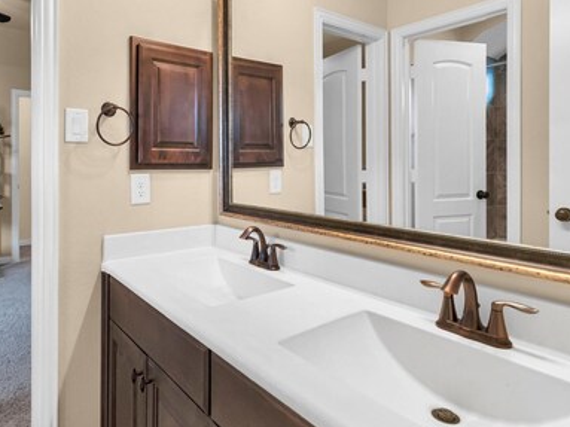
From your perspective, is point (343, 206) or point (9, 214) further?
point (9, 214)

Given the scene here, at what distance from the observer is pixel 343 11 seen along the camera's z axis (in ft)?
4.22

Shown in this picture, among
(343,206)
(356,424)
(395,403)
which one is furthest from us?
(343,206)

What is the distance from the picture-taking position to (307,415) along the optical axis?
2.25 ft

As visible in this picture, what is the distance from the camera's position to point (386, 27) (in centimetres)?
117

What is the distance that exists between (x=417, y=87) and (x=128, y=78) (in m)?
1.10

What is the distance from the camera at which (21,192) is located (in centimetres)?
488

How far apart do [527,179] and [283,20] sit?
39.5 inches

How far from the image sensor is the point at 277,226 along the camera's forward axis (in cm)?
157

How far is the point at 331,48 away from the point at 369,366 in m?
0.97

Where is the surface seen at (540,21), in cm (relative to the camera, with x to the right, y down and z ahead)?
(55, -42, 91)

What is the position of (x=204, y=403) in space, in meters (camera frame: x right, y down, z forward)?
(-0.19, 0.44, 0.95)

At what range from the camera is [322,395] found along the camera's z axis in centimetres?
70

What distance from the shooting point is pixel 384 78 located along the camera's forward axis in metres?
1.20

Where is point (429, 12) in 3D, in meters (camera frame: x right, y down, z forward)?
(0.39, -0.55, 1.10)

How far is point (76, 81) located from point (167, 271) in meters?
0.81

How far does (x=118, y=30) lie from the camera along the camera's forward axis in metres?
1.47

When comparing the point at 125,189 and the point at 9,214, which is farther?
the point at 9,214

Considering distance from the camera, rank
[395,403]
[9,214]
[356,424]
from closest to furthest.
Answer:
[356,424] → [395,403] → [9,214]

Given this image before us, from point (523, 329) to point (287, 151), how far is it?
0.91 meters

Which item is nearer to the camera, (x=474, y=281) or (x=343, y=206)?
(x=474, y=281)

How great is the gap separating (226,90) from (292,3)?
46 centimetres

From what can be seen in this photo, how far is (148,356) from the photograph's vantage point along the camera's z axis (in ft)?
4.00
